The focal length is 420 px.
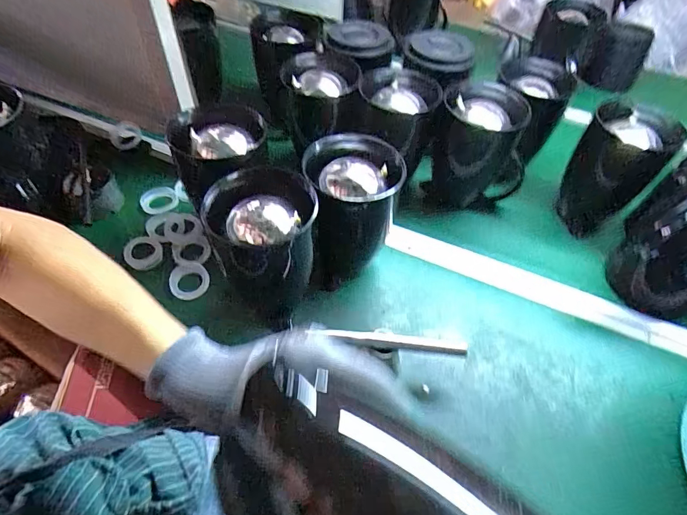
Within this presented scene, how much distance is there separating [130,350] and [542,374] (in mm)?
509

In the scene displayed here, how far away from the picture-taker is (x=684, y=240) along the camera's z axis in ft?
1.871

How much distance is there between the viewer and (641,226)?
0.633m

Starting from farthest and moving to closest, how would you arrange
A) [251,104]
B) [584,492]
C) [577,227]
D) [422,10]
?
[422,10]
[251,104]
[577,227]
[584,492]

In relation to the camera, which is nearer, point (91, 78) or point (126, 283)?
point (126, 283)

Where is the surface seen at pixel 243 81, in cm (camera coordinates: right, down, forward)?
(-20.0, -35.4, 83.8)

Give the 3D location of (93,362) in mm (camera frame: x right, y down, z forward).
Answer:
(-351, 147, 586)

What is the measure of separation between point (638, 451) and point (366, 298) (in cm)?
38.4

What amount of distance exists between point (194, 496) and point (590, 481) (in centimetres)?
44.3

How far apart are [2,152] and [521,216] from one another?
84.0 centimetres

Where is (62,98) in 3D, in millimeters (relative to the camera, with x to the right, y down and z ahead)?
(-590, -334, 876)

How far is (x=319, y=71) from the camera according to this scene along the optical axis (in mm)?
693

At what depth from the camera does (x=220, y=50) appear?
2.706 feet

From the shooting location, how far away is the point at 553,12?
0.977m

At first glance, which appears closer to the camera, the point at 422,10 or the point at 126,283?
the point at 126,283

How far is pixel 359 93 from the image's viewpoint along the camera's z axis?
2.124 ft

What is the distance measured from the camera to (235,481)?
0.221m

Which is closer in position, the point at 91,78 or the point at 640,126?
the point at 640,126

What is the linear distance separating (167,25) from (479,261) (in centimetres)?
56.7

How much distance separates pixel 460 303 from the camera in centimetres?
62.8

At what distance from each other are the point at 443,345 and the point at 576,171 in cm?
43.0

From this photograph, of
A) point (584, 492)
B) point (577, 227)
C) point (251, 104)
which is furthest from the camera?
point (251, 104)

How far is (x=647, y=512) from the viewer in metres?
0.467
